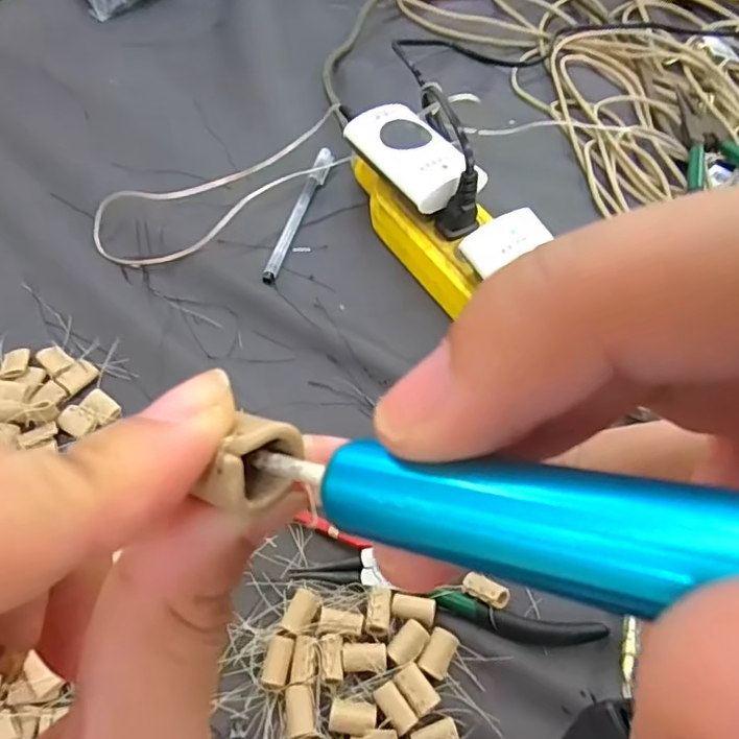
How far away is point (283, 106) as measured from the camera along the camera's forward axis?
0.51m

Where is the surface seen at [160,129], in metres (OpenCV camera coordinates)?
(-0.171, -0.196, 0.495)

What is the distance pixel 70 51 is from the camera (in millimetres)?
539

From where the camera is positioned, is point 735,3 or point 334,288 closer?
point 334,288

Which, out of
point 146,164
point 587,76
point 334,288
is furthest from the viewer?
point 587,76

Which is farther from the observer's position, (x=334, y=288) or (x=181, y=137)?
(x=181, y=137)

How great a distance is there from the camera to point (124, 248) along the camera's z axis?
0.41 m

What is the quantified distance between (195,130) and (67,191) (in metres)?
0.12

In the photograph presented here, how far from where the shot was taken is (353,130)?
0.41m

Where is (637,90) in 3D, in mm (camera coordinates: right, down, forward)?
(240, -250, 543)

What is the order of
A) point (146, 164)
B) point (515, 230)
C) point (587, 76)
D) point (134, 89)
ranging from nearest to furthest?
point (515, 230)
point (146, 164)
point (134, 89)
point (587, 76)

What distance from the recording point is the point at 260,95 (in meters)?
0.52

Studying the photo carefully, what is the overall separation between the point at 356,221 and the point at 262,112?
5.85 inches

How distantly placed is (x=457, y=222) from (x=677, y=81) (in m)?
0.31

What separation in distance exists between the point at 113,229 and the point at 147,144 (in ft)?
0.35

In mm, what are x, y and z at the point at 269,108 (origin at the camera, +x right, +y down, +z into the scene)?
(-84, -220, 511)

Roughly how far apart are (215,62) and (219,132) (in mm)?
98

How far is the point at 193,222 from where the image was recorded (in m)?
0.42

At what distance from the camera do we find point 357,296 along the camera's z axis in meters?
0.40

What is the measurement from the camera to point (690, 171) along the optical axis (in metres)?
0.47

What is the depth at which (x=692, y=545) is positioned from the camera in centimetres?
7.3

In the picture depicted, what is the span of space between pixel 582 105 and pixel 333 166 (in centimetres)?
22.6
